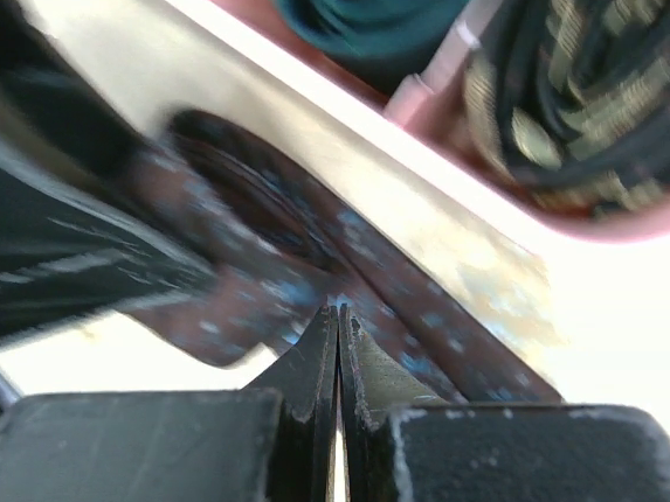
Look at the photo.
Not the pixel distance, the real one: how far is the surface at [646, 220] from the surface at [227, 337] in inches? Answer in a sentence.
The straight-line distance between the surface at [646, 220] and the surface at [227, 337] is 5.4 in.
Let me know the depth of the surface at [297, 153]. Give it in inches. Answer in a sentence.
The surface at [297, 153] sits 7.5 in from the camera.
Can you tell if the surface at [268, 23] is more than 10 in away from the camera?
No
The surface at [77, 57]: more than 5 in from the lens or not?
Yes
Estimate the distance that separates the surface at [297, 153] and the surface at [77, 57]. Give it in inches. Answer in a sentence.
The straight-line distance between the surface at [297, 153] and the surface at [77, 57] is 5.0 in.
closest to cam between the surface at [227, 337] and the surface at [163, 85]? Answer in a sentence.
When the surface at [227, 337] and the surface at [163, 85] are compared by distance to the camera, the closer is the surface at [227, 337].
